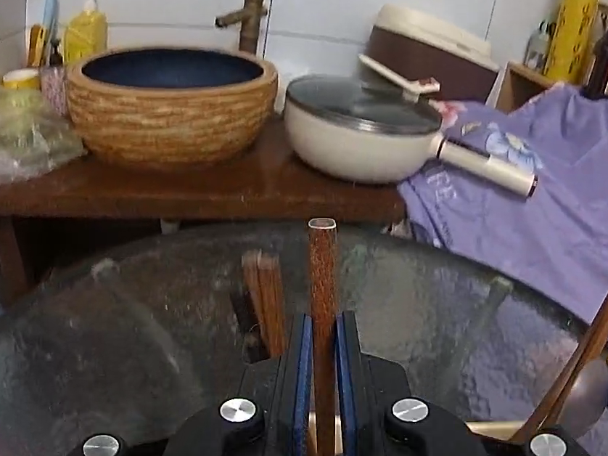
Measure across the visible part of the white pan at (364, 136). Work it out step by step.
Physical span: about 43.9 cm
Edge pixels: (283, 113), (535, 176)
Apparent span = sqrt((535 - 283)^2 + (176 - 113)^2) = 260 px
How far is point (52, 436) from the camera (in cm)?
27.9
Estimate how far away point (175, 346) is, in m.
0.401
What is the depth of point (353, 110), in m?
0.716
